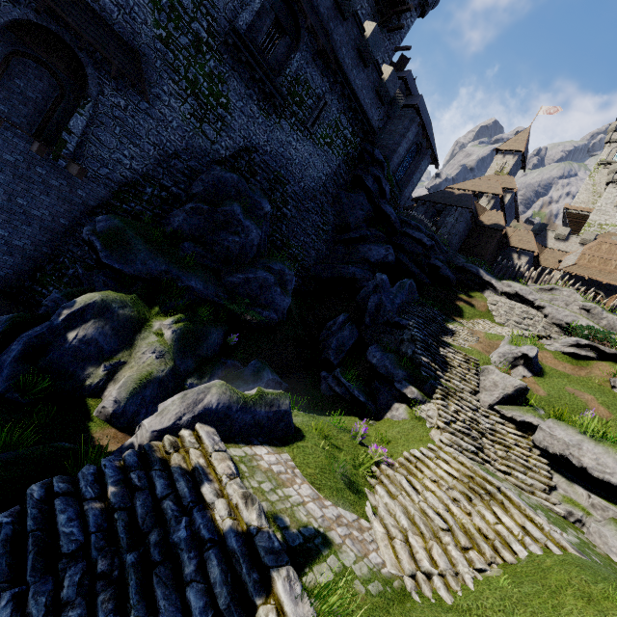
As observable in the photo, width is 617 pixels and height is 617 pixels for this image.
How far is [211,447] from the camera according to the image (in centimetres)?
611

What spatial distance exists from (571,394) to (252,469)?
50.8ft

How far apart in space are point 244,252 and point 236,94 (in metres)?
8.49

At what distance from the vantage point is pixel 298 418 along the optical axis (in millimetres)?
9734

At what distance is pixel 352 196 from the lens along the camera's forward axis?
24.2 metres

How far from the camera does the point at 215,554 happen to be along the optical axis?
448 cm

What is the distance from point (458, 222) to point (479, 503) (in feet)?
103

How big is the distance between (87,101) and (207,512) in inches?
633

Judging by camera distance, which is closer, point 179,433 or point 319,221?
point 179,433

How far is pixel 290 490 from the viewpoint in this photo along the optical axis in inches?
253

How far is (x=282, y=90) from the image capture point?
57.3 ft

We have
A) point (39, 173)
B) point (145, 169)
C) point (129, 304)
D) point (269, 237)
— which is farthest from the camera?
point (269, 237)

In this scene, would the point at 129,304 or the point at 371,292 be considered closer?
the point at 129,304

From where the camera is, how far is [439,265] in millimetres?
26031

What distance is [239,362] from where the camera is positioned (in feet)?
45.6

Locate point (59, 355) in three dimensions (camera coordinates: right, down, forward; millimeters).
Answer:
(-7125, 1337, 8820)

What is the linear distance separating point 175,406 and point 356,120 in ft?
75.4

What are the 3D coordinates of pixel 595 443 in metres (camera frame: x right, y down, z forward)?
(8.86, 4.18, 9.53)

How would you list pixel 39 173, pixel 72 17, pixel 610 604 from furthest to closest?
pixel 39 173 → pixel 72 17 → pixel 610 604

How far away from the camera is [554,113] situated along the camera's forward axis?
44.8 meters

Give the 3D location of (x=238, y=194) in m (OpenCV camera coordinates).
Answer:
(-3.67, -6.01, 16.22)

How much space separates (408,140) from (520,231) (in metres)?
19.6
